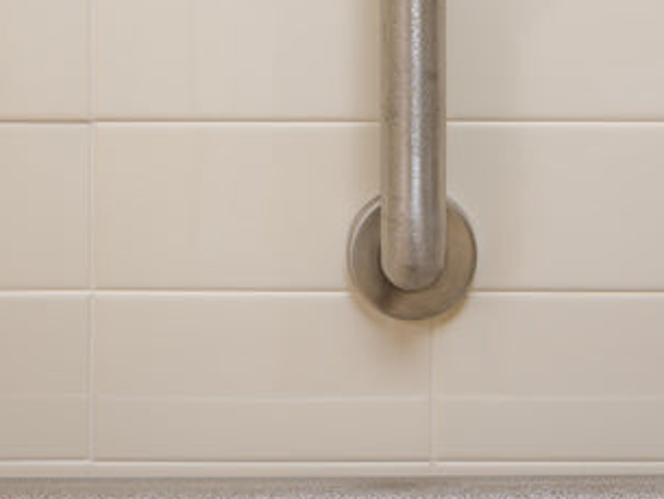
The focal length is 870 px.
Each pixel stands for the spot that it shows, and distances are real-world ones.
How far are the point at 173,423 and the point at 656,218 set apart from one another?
1.15 ft

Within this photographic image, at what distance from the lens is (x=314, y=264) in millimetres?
583

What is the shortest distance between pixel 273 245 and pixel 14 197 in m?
0.17

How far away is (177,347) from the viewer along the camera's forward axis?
1.93ft

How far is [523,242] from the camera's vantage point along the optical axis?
0.58m

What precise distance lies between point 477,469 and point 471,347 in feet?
0.27

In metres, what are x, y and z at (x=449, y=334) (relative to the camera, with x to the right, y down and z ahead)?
(0.08, 0.06, 0.58)

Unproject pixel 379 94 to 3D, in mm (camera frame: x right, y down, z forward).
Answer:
(31, -99, 559)

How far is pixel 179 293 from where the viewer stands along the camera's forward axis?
588 millimetres

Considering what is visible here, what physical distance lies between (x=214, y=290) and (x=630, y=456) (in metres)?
0.30

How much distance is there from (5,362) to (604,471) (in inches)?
16.0

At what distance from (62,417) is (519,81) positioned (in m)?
0.38

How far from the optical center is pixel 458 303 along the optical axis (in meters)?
0.58

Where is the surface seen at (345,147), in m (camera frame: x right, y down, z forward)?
(0.01, -0.07, 0.58)

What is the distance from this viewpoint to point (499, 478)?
53 centimetres

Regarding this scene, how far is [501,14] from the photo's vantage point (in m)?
0.57

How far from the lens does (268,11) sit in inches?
22.9

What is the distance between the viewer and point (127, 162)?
588 mm
